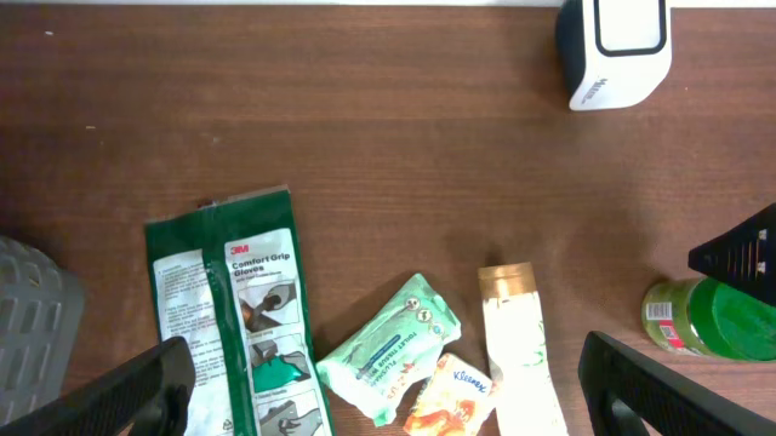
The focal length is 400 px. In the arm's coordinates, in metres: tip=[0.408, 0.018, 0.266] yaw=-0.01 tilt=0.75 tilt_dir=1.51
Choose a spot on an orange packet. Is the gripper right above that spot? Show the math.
Orange packet: at (454, 405)
Going straight down, the gripper lands at: (374, 342)
Offset right in the image ≈ 0.067 m
Offset up in the image ≈ -0.050 m
Image right, in the arm's axes = (cos(yaw), sin(yaw)) = (cos(-0.01), sin(-0.01)) = (1.000, -0.010)
Image up, in the arm's axes = (-sin(yaw), cos(yaw)) = (0.010, 1.000)
Move = offset right · image right + offset up · image up = 0.067 · (1.000, -0.010) + (-0.050) · (0.010, 1.000) = (0.067, -0.051) m
Goal = tip + move = (0.408, 0.018) + (0.067, -0.051) = (0.475, -0.033) m
Length of the move = √(0.067² + (-0.051)²) = 0.084 m
Lined up (within 0.02 m)? 0.084 ≥ 0.02, so no
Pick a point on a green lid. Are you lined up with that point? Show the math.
Green lid: at (734, 320)
Going straight down, the gripper lands at: (374, 342)
Offset right in the image ≈ 0.268 m
Offset up in the image ≈ 0.017 m
Image right, in the arm's axes = (cos(yaw), sin(yaw)) = (cos(-0.01), sin(-0.01)) = (1.000, -0.010)
Image up, in the arm's axes = (-sin(yaw), cos(yaw)) = (0.010, 1.000)
Move = offset right · image right + offset up · image up = 0.268 · (1.000, -0.010) + 0.017 · (0.010, 1.000) = (0.268, 0.014) m
Goal = tip + move = (0.408, 0.018) + (0.268, 0.014) = (0.676, 0.032) m
Length of the move = √(0.268² + 0.014²) = 0.268 m
Lined up (within 0.02 m)? 0.268 ≥ 0.02, so no
